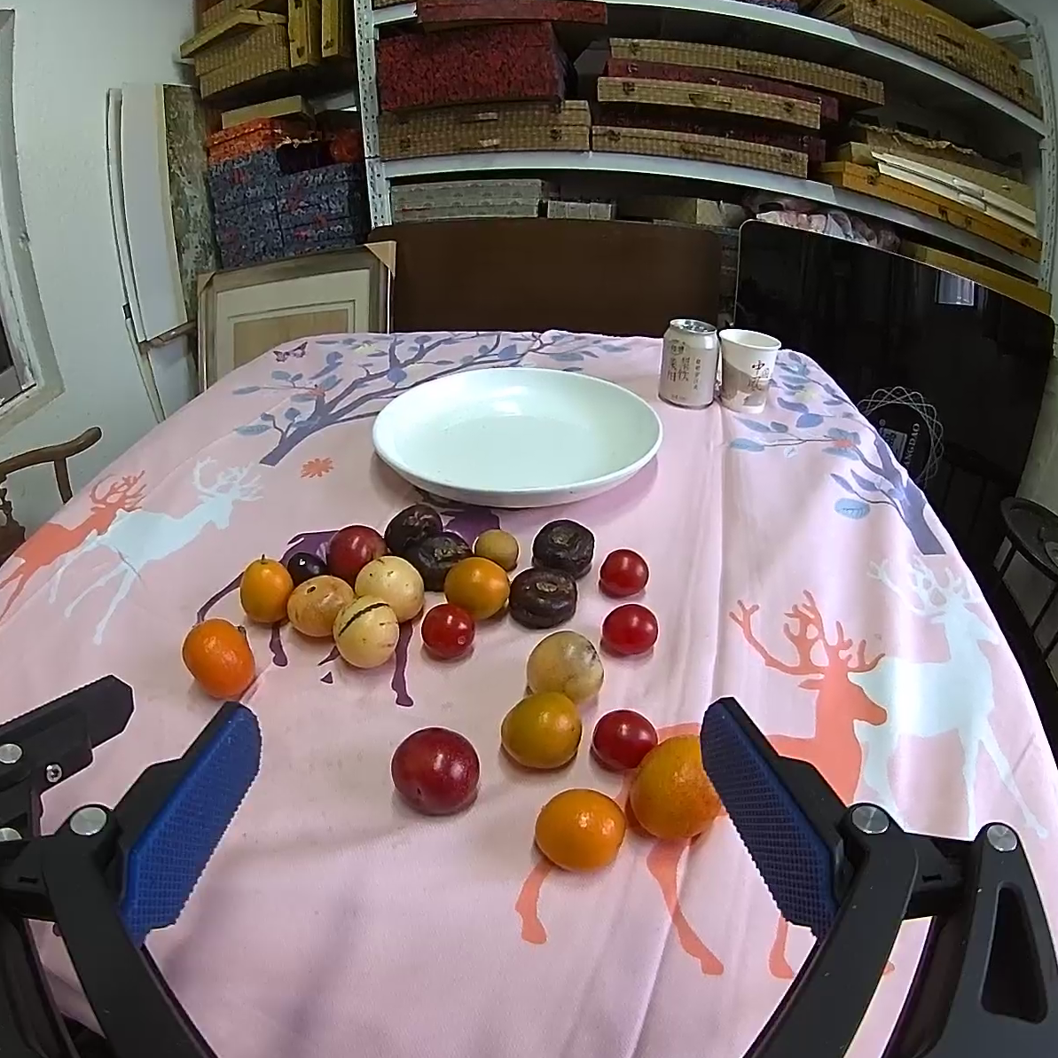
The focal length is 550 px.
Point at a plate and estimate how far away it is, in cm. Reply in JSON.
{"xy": [521, 435], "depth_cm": 51.0}
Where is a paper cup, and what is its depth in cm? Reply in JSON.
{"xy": [748, 352], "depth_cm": 51.0}
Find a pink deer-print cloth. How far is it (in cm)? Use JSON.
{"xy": [354, 944], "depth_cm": 17.7}
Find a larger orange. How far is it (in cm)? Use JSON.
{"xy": [674, 800], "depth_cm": 19.7}
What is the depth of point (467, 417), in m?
0.54
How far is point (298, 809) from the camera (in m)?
0.23
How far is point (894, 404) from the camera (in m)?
1.02
